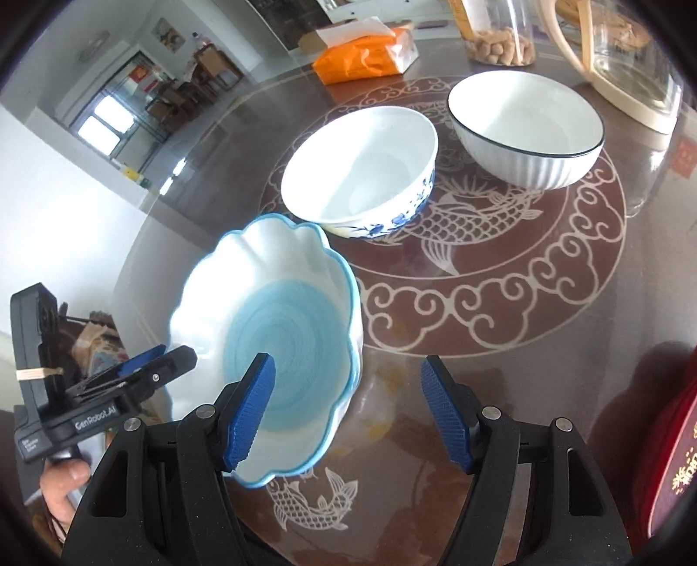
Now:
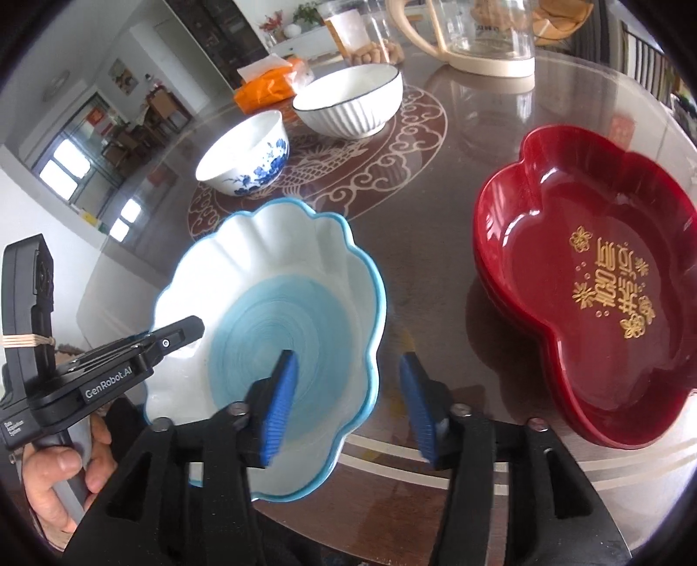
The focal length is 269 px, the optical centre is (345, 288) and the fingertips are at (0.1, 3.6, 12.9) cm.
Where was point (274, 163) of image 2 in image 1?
[419, 206]
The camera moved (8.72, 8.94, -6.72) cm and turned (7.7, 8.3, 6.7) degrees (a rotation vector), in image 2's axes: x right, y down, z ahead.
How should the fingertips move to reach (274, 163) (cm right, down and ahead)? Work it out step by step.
In image 1: (419, 206)
Lens distortion: too large to triangulate
Depth ~ 23.8 cm
Right of the camera ~ -6.9 cm
Down from the camera ~ -12.2 cm
From the fingertips = (right, down, depth) - fingertips = (-6.9, -12.2, 23.8) - (0.1, 3.6, 12.9) = (-7.0, -15.8, 10.9) cm
Between the fingers? no
